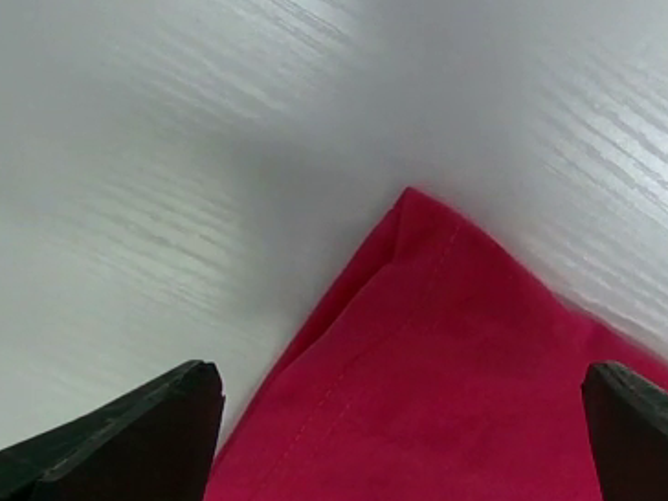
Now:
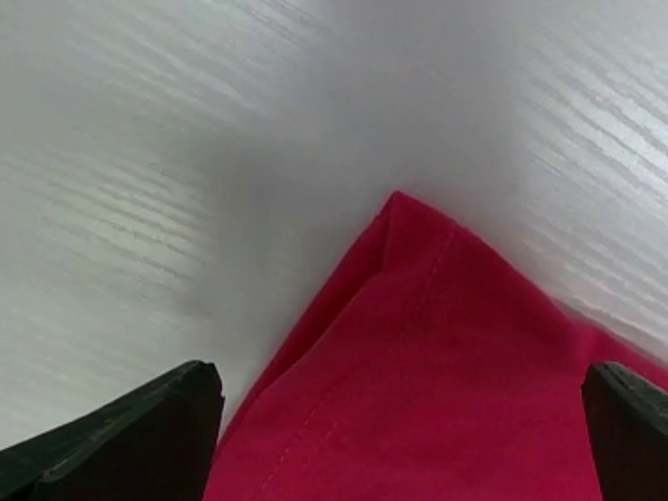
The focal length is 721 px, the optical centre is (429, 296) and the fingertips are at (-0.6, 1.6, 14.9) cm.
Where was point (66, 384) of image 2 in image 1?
[105, 362]
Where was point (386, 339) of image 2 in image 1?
[396, 325]
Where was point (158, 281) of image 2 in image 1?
[190, 268]
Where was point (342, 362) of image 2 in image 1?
[355, 346]
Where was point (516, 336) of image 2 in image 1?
[518, 326]
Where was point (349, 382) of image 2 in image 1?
[362, 365]
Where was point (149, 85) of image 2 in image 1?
[184, 87]
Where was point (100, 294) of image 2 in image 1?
[136, 278]
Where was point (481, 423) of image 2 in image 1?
[485, 408]
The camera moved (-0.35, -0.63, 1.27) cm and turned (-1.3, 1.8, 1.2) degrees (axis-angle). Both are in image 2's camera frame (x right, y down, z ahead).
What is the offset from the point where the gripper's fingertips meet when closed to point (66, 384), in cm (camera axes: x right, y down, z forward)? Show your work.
Match in image 1: (105, 362)
Lens distortion: small
Corrected for the turn = (105, 362) rotated by (1.3, -1.8, -1.2) degrees = (79, 353)
Shift in y = 353 - 384 = -31 px
Pixels from centre = 353 - 296 = 57 px
Depth = (focal length * move down - pixels from centre * move ahead) / shift = (721 * (-0.63) - 57 * 1.27) / (-31) = (-454.23 - 72.39) / (-31) = -526.62 / (-31) = 17.0 cm
Right of the camera = (x - centre x) * depth / focal length = (66 - 429) * 17.0 / 721 = -8.6 cm
Down from the camera = (y - centre y) * depth / focal length = (384 - 296) * 17.0 / 721 = 2.1 cm
Offset = (right, down, depth) - fingertips = (-8.6, 2.1, 17.0) - (-0.6, 1.6, 14.9) = (-8.0, 0.5, 2.1) cm
Between the fingers? no
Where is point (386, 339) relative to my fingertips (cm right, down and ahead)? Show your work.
Match in image 1: (396, 325)
Lens distortion: small
Corrected for the turn = (396, 325) rotated by (1.3, -1.8, -1.2) degrees = (374, 310)
Shift in y = 310 - 339 = -29 px
Pixels from centre = 310 - 296 = 14 px
Depth = (focal length * move down - pixels from centre * move ahead) / shift = (721 * (-0.63) - 14 * 1.27) / (-29) = (-454.23 - 17.78) / (-29) = -472.01 / (-29) = 16.3 cm
Right of the camera = (x - centre x) * depth / focal length = (386 - 429) * 16.3 / 721 = -1.0 cm
Down from the camera = (y - centre y) * depth / focal length = (339 - 296) * 16.3 / 721 = 1.0 cm
Offset = (right, down, depth) - fingertips = (-1.0, 1.0, 16.3) - (-0.6, 1.6, 14.9) = (-0.4, -0.6, 1.4) cm
Between the fingers? maybe
